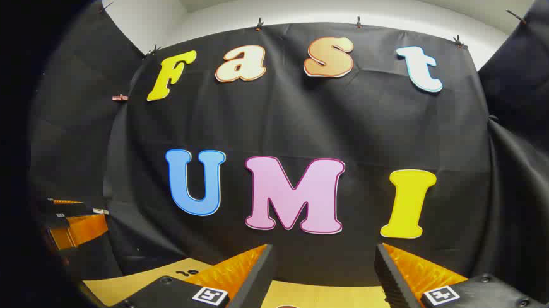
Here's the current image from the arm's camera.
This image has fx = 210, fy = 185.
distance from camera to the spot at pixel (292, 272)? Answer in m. Around 0.688 m
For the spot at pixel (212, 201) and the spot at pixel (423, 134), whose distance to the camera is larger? The spot at pixel (212, 201)
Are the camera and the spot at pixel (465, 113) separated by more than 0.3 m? Yes
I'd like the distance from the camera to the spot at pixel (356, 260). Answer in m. Around 0.615 m
